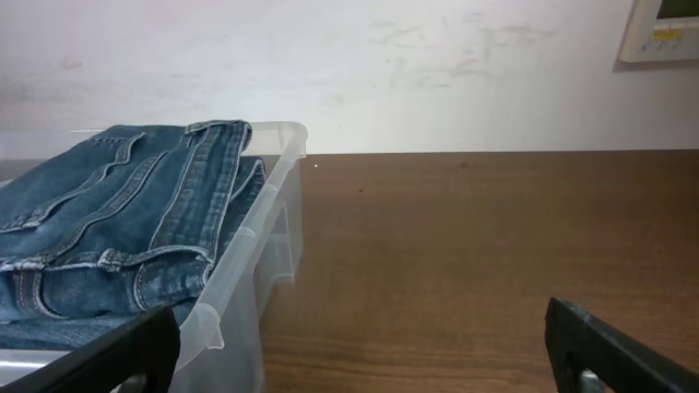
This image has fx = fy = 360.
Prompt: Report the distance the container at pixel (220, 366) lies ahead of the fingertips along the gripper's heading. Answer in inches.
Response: 2.5 in

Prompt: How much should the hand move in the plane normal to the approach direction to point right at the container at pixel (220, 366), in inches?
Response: left: 2.7 in, down: 3.6 in

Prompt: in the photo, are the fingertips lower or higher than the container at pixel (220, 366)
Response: higher

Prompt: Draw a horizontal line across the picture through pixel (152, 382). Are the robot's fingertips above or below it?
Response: above

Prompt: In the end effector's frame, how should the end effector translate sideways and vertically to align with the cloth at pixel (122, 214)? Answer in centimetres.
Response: left: 15.5 cm, down: 4.2 cm

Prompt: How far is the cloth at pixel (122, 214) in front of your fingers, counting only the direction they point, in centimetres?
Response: 14.2 cm

